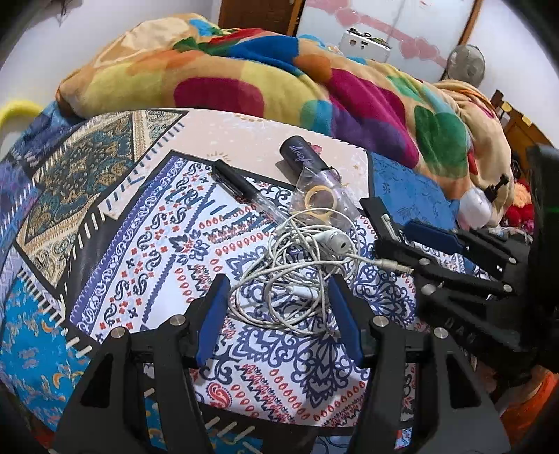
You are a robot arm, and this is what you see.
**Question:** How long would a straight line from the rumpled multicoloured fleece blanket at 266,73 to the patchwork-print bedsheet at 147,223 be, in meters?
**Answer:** Approximately 0.262 m

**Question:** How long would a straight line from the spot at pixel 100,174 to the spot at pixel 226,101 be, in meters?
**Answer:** Approximately 0.187 m

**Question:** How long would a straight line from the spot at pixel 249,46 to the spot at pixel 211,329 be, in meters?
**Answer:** Approximately 0.433 m

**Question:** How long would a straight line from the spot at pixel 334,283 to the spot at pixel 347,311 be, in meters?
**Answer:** Approximately 0.024 m

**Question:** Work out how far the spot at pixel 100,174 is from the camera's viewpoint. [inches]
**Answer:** Approximately 5.8 in

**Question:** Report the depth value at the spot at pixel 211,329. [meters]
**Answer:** Approximately 0.081 m

